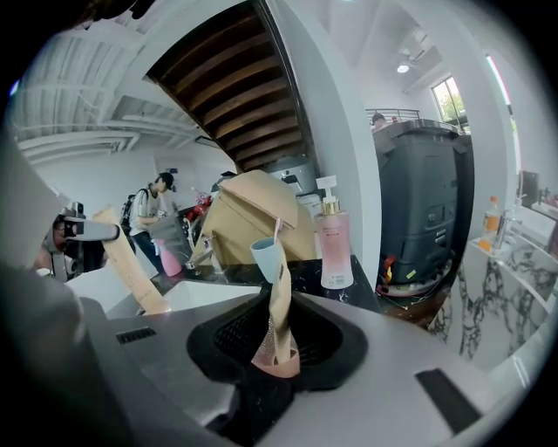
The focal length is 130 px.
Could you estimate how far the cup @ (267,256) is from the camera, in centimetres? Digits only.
33.1
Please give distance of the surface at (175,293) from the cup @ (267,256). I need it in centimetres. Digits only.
47.6
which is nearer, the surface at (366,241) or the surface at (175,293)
surface at (175,293)
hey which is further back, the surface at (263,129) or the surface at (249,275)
surface at (263,129)
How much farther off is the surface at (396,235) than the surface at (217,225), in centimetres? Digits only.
14.3
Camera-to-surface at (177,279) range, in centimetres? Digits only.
51.5
